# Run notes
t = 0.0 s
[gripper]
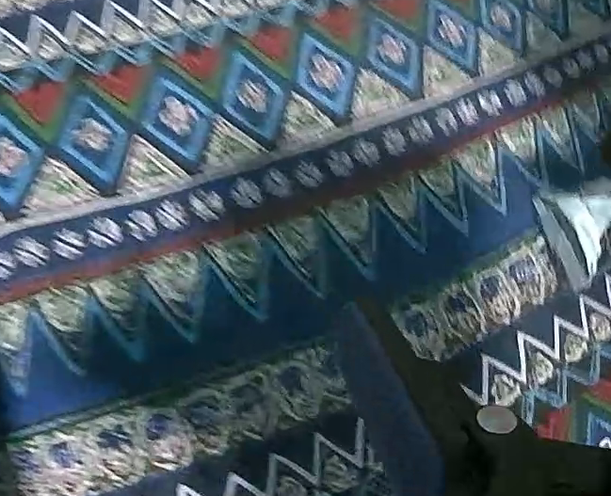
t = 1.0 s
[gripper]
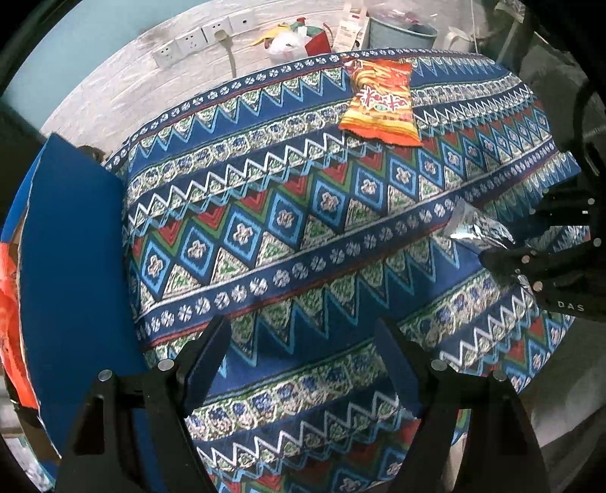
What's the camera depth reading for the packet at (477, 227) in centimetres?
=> approximately 14.2 cm
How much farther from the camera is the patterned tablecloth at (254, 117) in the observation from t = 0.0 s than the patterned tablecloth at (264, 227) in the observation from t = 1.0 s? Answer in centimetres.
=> 7.1 cm
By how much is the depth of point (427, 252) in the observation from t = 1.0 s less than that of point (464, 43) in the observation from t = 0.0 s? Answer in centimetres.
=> 10.8 cm
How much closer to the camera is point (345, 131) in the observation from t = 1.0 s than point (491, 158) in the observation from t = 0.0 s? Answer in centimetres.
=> 6.4 cm
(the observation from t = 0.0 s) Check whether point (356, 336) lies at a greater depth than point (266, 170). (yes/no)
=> no
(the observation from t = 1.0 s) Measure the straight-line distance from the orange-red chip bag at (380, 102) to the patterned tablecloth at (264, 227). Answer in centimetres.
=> approximately 14.9 cm
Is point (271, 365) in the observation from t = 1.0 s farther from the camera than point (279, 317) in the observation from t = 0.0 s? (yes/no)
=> no
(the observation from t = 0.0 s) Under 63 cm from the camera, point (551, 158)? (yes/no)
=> yes
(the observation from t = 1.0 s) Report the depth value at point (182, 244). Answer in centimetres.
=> approximately 16.0 cm
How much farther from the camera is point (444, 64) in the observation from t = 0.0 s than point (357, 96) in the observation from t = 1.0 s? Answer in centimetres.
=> 10.1 cm
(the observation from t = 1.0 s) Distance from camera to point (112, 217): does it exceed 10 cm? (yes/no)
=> yes
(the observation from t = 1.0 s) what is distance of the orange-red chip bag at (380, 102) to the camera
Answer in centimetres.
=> approximately 16.3 cm
